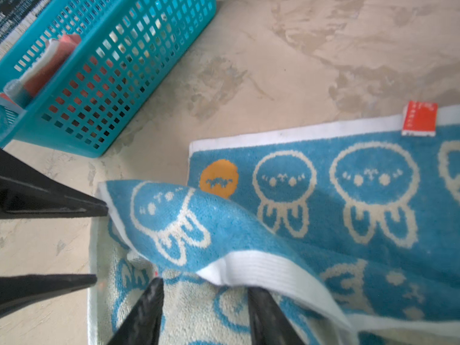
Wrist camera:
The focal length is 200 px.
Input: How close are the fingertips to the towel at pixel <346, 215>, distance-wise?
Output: 11.4 cm.
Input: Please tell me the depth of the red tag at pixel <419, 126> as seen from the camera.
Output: 13.8 cm.
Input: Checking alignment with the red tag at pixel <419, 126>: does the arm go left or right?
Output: Right.
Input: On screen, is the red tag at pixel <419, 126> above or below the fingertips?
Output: Above.
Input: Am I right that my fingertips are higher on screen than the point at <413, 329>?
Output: Yes.
